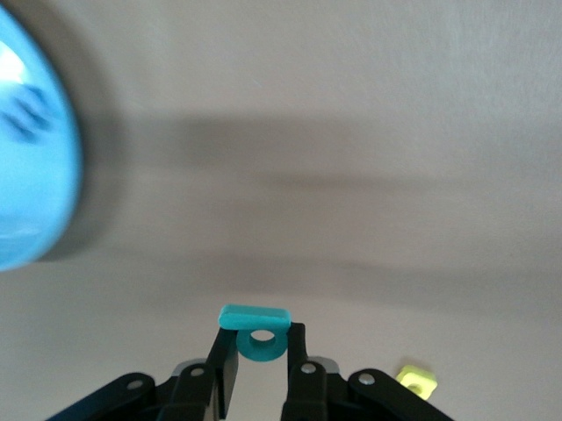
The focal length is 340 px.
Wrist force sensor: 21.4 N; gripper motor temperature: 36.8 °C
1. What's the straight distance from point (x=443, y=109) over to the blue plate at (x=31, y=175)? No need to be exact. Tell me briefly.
10in or so.
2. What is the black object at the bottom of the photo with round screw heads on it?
It is a robot gripper with two fingers.
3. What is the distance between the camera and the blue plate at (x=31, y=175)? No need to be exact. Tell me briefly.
9in from the camera.
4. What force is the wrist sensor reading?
21.4 N
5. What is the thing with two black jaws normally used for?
It is used for gripping and holding objects.
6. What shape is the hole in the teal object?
The hole is round.
